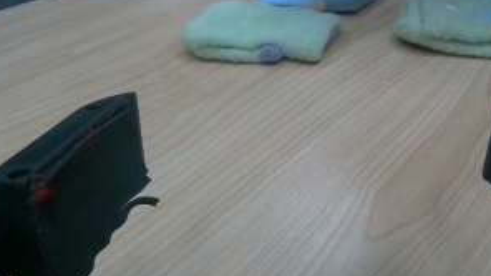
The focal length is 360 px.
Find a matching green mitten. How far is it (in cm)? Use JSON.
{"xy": [243, 32], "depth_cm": 26.4}
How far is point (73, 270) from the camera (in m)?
0.064
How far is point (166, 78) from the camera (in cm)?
25.6
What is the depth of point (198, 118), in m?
0.215
